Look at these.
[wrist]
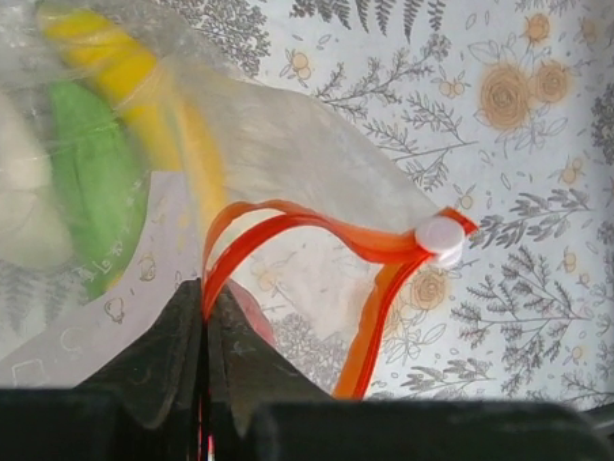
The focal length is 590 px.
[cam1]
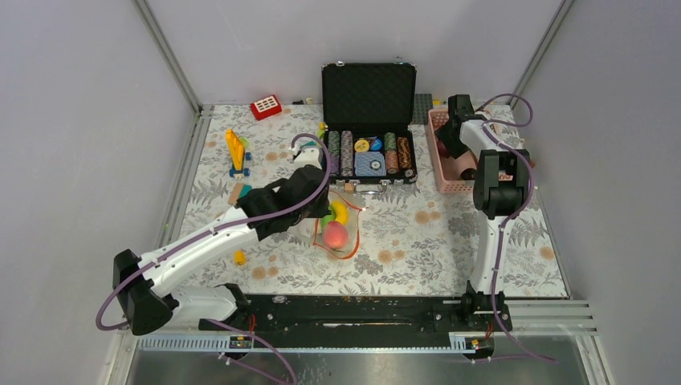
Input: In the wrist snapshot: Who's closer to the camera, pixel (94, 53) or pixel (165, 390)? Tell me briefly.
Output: That would be pixel (165, 390).
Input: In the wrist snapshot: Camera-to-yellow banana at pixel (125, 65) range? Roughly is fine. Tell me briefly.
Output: Close to 312 millimetres.
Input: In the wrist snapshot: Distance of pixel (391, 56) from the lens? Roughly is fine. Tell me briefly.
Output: 384 millimetres, roughly.
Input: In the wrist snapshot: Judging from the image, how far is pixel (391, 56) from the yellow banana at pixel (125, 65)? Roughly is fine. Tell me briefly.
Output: I get 170 millimetres.
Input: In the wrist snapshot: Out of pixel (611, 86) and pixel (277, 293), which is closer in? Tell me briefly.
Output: Pixel (277, 293).
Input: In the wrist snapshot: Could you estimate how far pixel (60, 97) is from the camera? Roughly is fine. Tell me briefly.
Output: Close to 300 millimetres.
